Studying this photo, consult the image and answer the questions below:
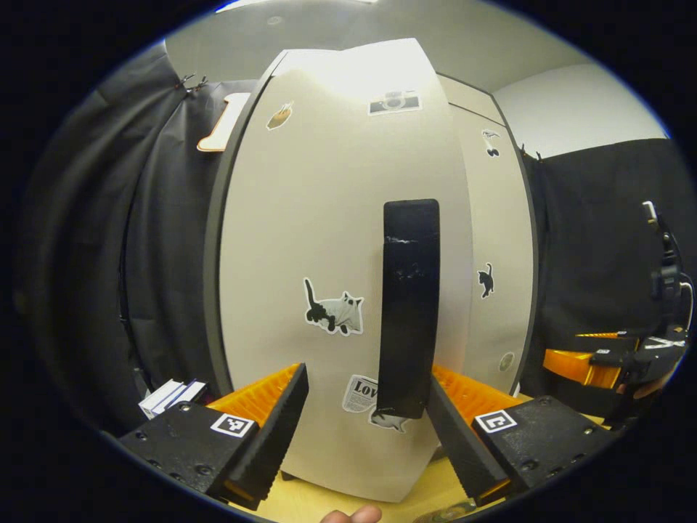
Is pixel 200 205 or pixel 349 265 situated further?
pixel 200 205

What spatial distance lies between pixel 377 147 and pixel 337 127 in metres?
0.050

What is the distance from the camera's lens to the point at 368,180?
6.21 inches

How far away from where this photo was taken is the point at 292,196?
18.4 cm

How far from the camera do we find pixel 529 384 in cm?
45.4

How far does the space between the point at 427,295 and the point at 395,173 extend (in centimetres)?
9.8

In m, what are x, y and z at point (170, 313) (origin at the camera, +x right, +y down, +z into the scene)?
(-0.471, 0.151, 0.467)

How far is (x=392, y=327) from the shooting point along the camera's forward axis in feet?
0.383

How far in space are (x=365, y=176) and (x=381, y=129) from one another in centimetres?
5.2

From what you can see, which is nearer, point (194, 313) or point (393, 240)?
point (393, 240)

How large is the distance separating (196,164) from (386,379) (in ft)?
2.329

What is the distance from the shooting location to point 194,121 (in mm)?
486

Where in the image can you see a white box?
(171, 396)

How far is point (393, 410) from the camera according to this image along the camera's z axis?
0.112m

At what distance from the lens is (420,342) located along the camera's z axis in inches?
4.35

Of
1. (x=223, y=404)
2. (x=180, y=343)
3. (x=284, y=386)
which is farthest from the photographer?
(x=180, y=343)

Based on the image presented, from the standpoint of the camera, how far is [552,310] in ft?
1.570

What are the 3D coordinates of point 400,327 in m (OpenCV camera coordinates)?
(0.027, 0.039, 0.115)
